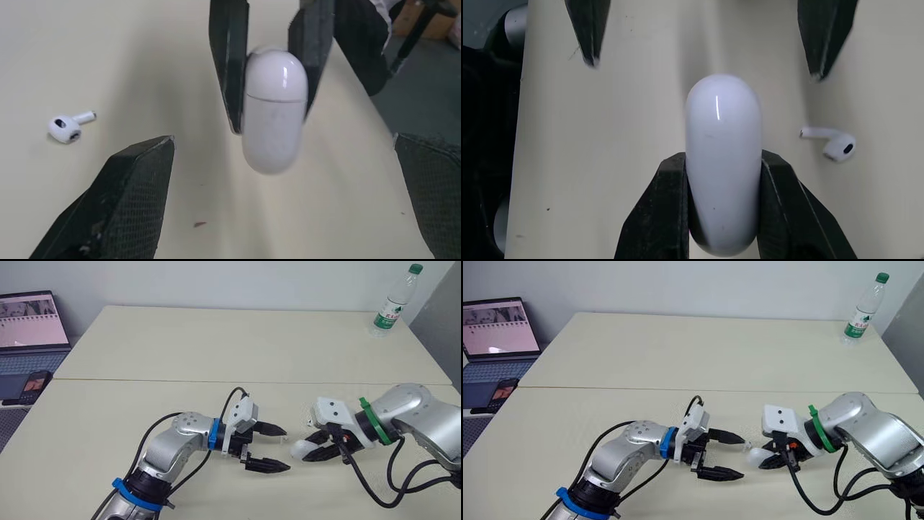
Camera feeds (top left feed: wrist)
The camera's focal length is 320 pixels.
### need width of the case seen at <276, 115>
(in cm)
1.9 cm

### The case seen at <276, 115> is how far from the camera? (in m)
0.094 m

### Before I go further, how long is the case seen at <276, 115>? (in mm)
40 mm

